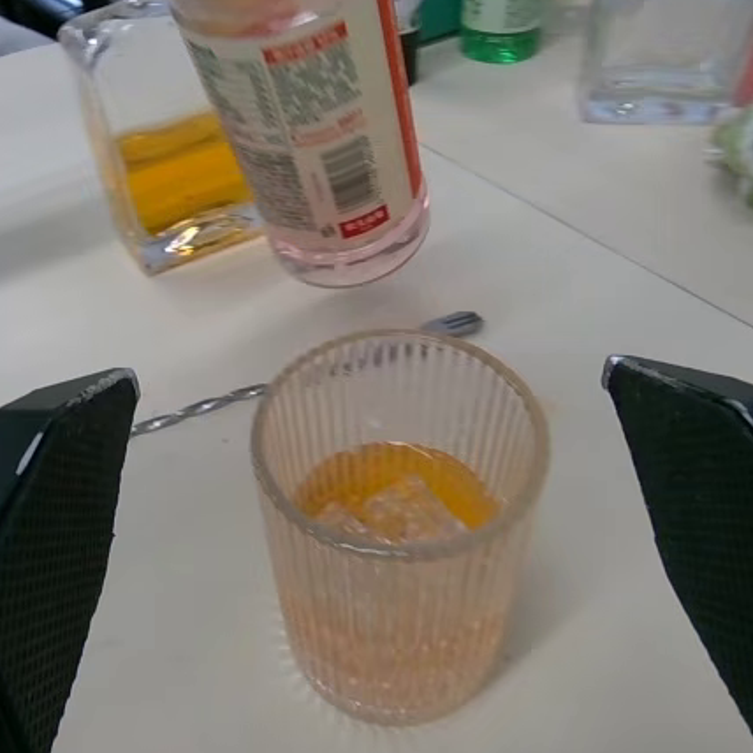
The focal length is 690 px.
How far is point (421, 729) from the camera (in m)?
0.197
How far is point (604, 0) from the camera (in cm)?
43.1
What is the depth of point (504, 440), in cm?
16.9
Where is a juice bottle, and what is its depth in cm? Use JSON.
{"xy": [280, 0], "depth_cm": 18.6}
